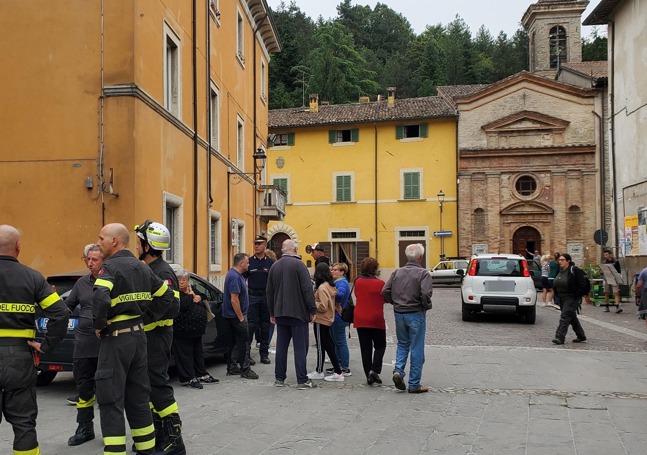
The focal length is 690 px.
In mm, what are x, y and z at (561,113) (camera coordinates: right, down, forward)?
(14022, -6714, 41146)

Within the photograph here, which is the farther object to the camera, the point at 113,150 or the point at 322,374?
the point at 113,150

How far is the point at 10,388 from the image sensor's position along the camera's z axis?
13.9ft

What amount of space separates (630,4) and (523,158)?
1645 centimetres

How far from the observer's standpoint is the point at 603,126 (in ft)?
132

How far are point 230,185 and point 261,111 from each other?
6.48m

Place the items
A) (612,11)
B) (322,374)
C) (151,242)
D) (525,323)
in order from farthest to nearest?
(612,11), (525,323), (322,374), (151,242)

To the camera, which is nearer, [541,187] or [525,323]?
[525,323]

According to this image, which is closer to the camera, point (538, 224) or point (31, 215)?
point (31, 215)

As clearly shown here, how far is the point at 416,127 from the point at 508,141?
18.3 feet

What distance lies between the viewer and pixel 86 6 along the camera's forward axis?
12878 millimetres

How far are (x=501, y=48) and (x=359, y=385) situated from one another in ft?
240

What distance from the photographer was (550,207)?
4071cm

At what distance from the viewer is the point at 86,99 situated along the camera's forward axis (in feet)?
41.9

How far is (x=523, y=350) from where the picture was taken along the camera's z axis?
12.2 metres

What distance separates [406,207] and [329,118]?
24.7 ft

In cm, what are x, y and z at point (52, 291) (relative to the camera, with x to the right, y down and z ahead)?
(-183, 43, 459)

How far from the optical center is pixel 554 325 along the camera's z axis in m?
17.0

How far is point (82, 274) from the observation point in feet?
26.7

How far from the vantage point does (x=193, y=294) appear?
820 centimetres

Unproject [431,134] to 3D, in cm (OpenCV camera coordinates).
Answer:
(663, -573, 4279)

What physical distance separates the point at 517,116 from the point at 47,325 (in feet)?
130

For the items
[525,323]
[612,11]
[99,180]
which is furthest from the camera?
[612,11]
